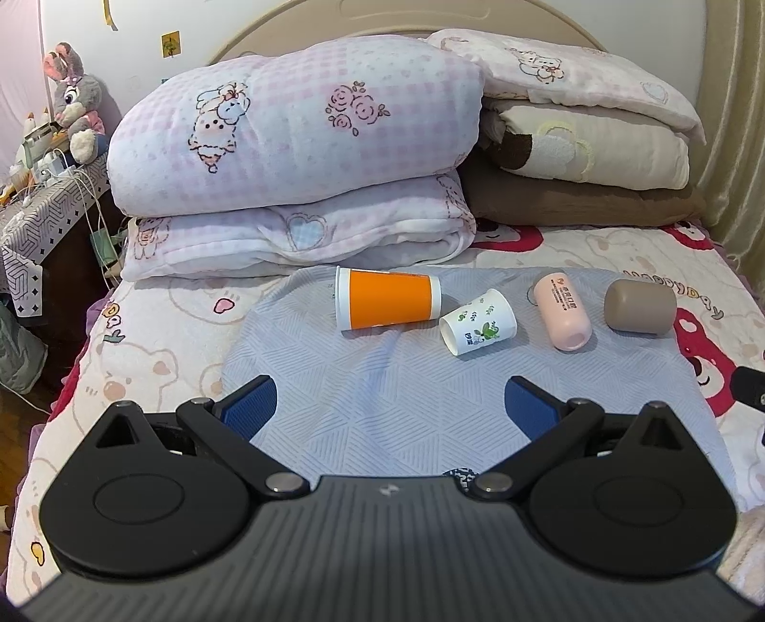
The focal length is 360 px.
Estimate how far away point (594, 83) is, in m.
0.50
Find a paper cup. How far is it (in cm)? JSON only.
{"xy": [487, 320], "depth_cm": 41.8}
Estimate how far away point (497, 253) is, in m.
0.62
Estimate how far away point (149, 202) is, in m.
0.47
